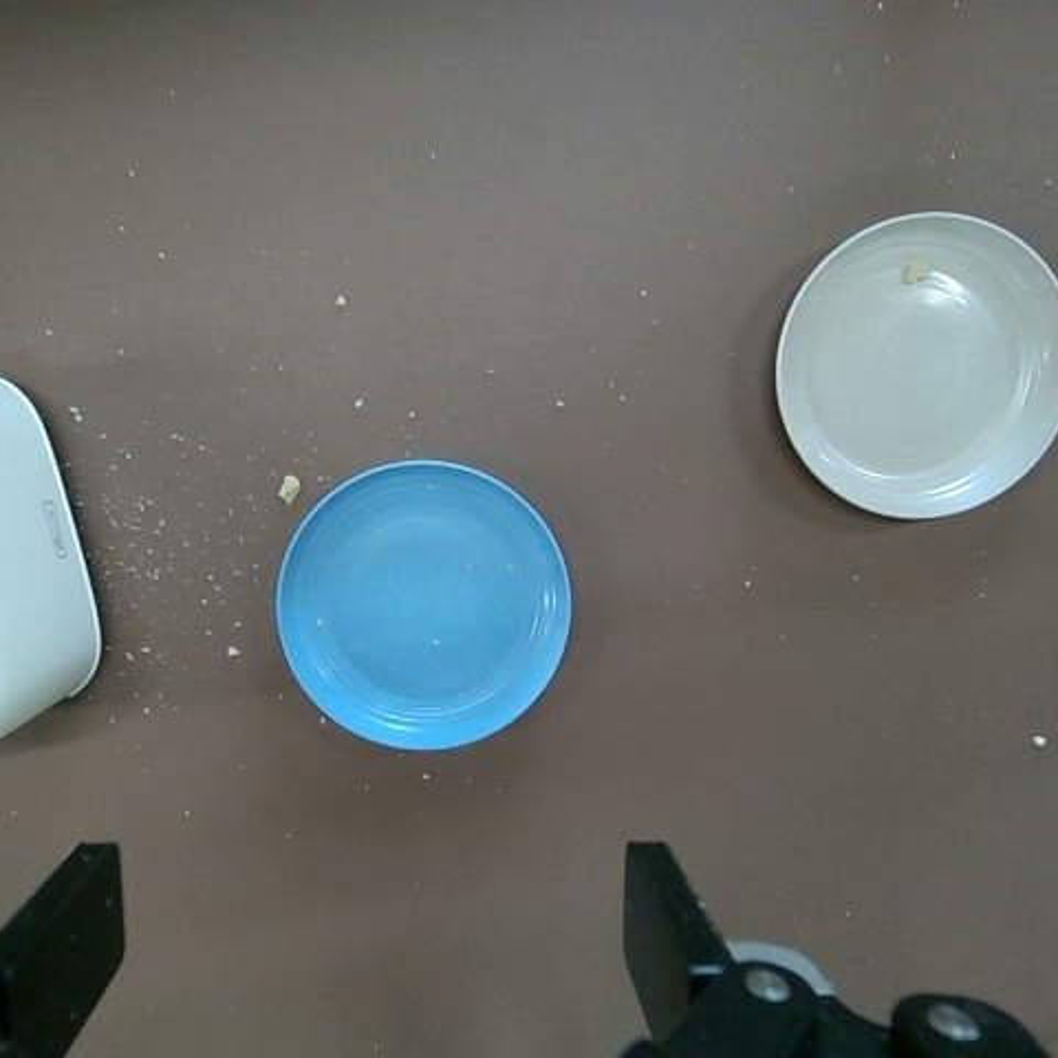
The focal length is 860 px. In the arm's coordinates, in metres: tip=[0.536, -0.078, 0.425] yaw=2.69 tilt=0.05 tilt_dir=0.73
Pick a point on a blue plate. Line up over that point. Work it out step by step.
Blue plate: pixel (426, 585)
Going straight down, the gripper lands at: (428, 543)
Error right in the image ≈ -0.003 m
Error up in the image ≈ -0.029 m
Image right, in the arm's axes = (cos(yaw), sin(yaw)) = (cos(2.69), sin(2.69)) = (-0.900, 0.436)
Image up, in the arm's axes = (-sin(yaw), cos(yaw)) = (-0.436, -0.900)
Move = error right × image right + error up × image up = -0.003 × (-0.900, 0.436) + (-0.029) × (-0.436, -0.900) = (0.015, 0.025) m
Goal = tip + move = (0.536, -0.078) + (0.015, 0.025) = (0.551, -0.053) m
Length of the move = √(0.015² + 0.025²) = 0.029 m
Lined up already (within 0.02 m)? 0.029 ≥ 0.02, so no
